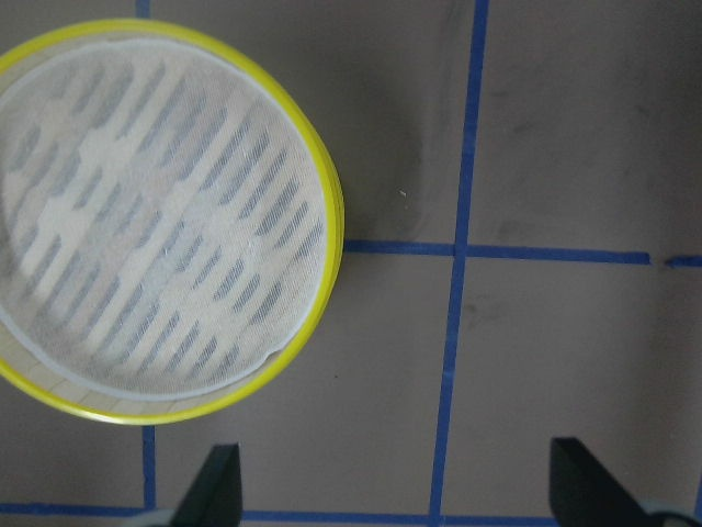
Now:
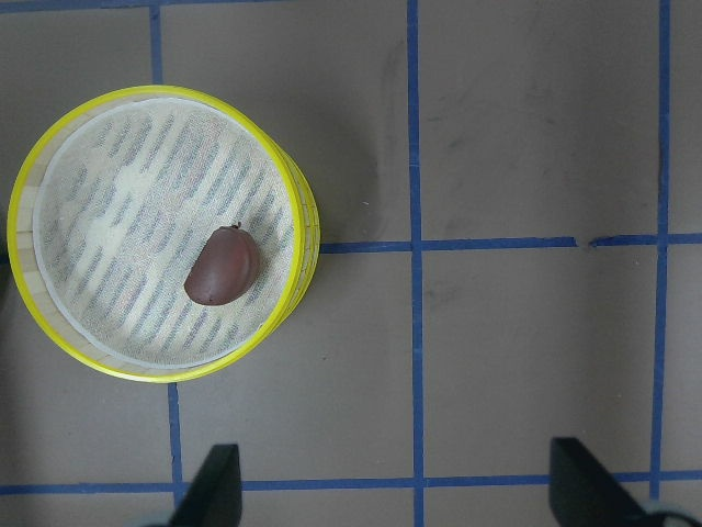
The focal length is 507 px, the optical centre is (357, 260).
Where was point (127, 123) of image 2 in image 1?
[98, 70]
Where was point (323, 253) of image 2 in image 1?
[345, 251]
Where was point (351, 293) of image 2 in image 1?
[375, 302]
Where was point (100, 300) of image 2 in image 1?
[55, 305]
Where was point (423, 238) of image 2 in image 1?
[470, 242]
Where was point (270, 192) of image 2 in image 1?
[292, 180]
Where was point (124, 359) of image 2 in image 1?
[87, 386]
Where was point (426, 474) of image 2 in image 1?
[443, 512]
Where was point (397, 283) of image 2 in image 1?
[432, 294]
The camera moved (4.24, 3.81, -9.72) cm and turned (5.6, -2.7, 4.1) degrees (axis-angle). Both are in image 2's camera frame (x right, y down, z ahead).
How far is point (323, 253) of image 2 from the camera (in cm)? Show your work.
Same point in image 1: (345, 251)
Lens distortion: small
With the camera's turn undone = (345, 251) rotated by (-5.6, 2.7, -4.1) degrees = (370, 301)
Disparity in y = 301 - 253 = 48 px
Pixels from centre = 301 - 260 = 41 px
Depth = (focal length · move down - pixels from centre · move ahead) / disparity = (507 · 3.81 - 41 · (-9.72)) / 48 = (1931.67 - (-398.52)) / 48 = 2330.19 / 48 = 48.5 cm
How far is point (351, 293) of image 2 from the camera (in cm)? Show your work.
Same point in image 1: (375, 302)
Lens distortion: small
With the camera's turn undone = (375, 302) rotated by (-5.6, 2.7, -4.1) degrees = (404, 350)
Disparity in y = 350 - 293 = 57 px
Pixels from centre = 350 - 260 = 90 px
Depth = (focal length · move down - pixels from centre · move ahead) / disparity = (507 · 3.81 - 90 · (-9.72)) / 57 = (1931.67 - (-874.8)) / 57 = 2806.47 / 57 = 49.2 cm
